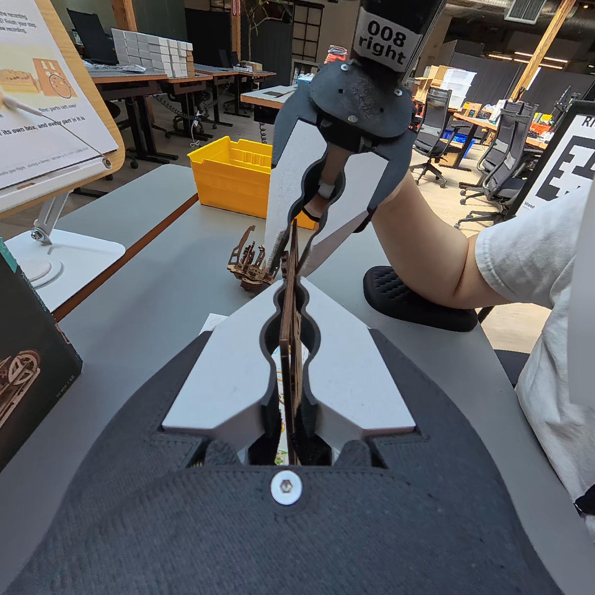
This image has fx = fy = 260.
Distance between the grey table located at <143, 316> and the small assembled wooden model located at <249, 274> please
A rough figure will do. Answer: 15 centimetres.
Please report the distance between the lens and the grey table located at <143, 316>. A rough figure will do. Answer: 34 centimetres.
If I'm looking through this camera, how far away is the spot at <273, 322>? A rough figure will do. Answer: 10 centimetres.
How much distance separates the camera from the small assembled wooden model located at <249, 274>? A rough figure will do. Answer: 39 centimetres.
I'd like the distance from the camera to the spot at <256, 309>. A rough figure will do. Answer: 11 centimetres.
